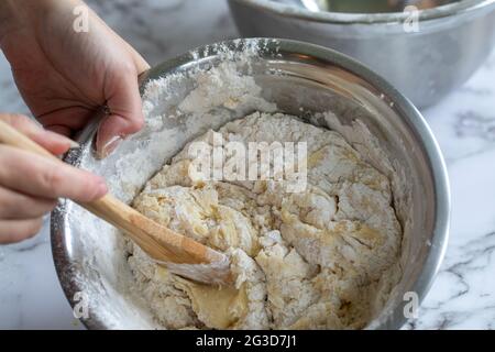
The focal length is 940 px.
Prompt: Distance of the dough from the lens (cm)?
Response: 63.6

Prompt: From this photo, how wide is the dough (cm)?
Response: 18.1

